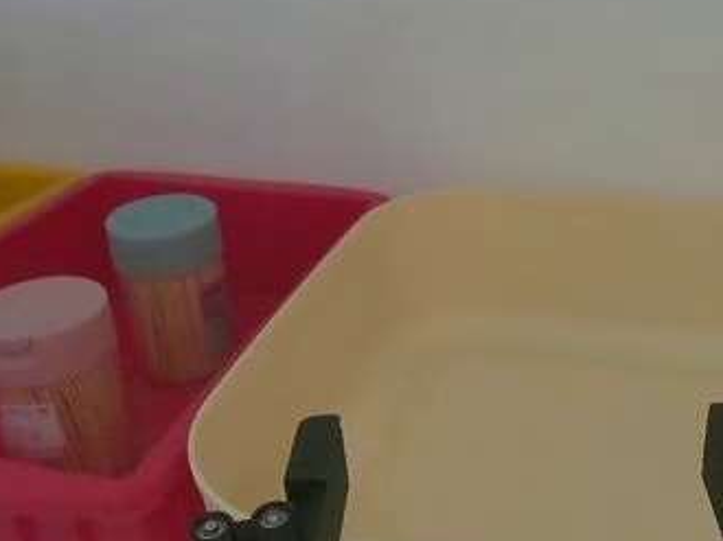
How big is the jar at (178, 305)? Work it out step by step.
Real size: about 9.0 cm
Opposite edges: (156, 195), (193, 380)
Size in the image = sqrt((193 - 156)^2 + (380 - 195)^2) = 189 px
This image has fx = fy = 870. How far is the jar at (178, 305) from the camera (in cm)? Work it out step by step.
Depth = focal length * real size / size in the image = 870 * 9.0 / 189 = 41.4 cm
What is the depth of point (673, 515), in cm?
34.4
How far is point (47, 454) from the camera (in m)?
0.325
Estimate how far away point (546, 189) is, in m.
0.458
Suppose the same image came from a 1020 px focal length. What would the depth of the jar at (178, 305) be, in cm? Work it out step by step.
Depth = focal length * real size / size in the image = 1020 * 9.0 / 189 = 48.6 cm
